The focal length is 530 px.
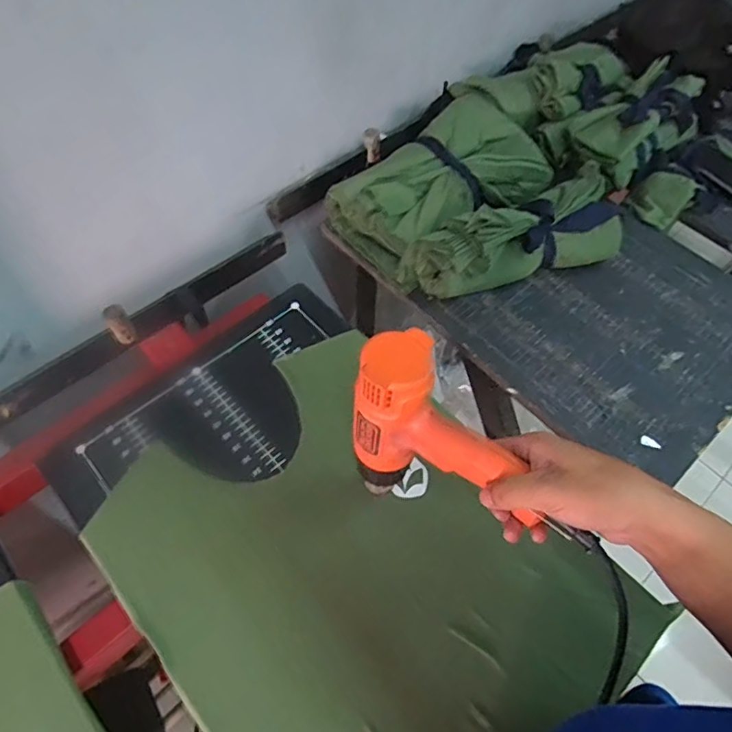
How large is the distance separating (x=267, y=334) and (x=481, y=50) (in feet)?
2.148

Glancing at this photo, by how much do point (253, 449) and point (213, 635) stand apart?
19.8 centimetres

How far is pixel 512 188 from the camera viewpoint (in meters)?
0.793

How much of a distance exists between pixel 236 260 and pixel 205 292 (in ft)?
0.205

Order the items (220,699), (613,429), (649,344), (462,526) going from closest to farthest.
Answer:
1. (220,699)
2. (462,526)
3. (613,429)
4. (649,344)

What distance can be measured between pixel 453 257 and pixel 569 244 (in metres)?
0.191

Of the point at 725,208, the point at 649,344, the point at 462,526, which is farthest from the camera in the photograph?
the point at 725,208

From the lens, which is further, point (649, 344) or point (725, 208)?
point (725, 208)

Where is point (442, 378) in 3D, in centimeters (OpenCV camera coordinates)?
(21.0, 3.5, 147.1)

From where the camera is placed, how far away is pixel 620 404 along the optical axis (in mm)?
666

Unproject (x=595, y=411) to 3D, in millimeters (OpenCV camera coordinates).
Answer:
(283, 56, 660)

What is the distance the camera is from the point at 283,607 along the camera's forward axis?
0.536 meters

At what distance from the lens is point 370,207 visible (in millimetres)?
730

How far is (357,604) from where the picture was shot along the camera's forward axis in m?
0.538

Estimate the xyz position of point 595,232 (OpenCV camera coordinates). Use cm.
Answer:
(32.0, -18.6, 74.3)

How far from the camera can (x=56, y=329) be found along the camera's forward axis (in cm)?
71.7

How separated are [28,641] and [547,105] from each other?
97.8 centimetres

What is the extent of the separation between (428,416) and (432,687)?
0.269 m

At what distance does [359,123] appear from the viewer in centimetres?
85.8

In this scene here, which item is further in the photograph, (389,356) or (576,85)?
(576,85)

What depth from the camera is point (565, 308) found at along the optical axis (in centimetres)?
73.8

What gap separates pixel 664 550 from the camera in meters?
0.356

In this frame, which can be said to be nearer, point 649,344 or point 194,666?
point 194,666
